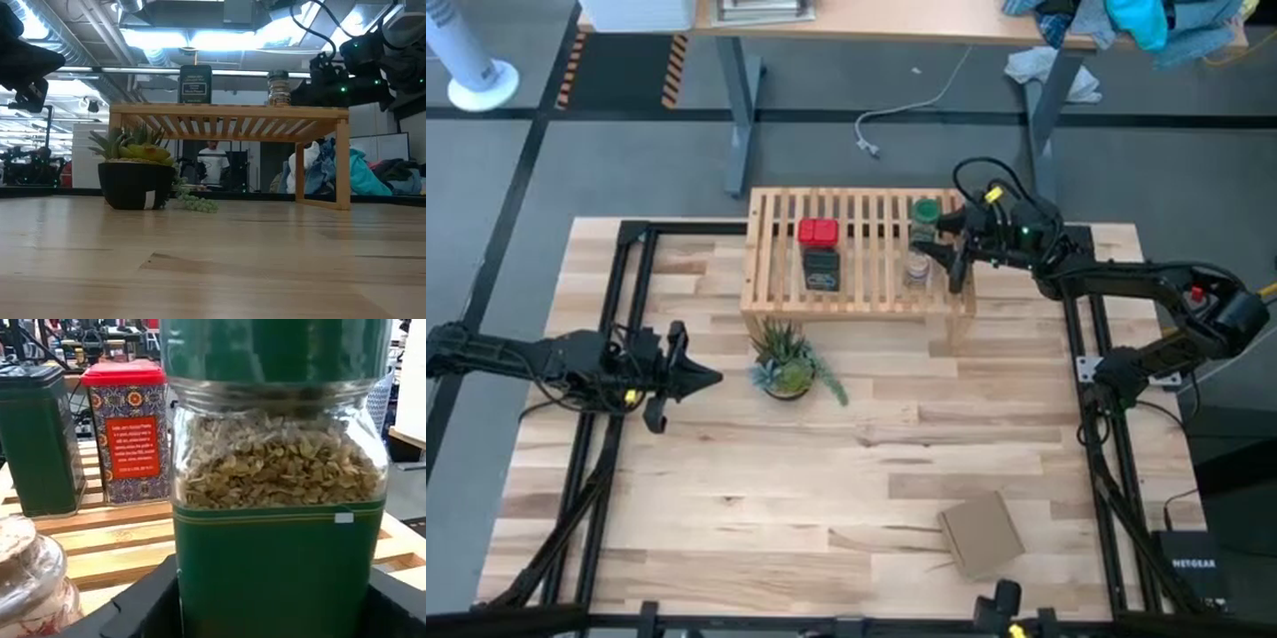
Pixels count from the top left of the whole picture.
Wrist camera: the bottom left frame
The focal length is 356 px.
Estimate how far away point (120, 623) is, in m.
0.065
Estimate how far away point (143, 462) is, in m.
0.217
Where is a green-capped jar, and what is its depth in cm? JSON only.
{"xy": [277, 538], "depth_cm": 6.6}
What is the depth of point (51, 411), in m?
0.193
